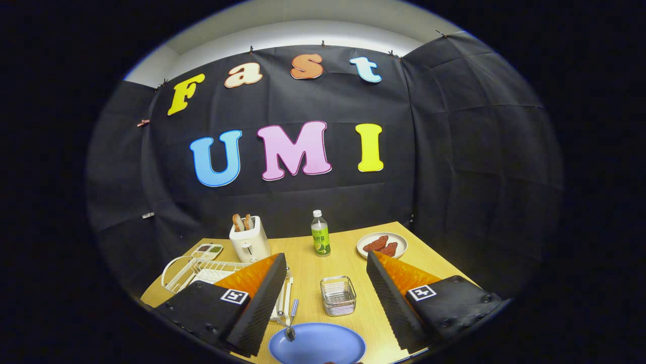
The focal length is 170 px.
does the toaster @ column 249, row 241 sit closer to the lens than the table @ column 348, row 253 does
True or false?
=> true
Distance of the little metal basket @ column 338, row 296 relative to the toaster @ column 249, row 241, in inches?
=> 13.4 inches
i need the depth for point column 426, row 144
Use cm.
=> 82.6 centimetres
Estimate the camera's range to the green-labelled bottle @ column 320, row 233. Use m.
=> 0.536 metres
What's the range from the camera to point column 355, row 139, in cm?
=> 81.0 centimetres
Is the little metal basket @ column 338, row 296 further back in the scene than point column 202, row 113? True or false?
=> false
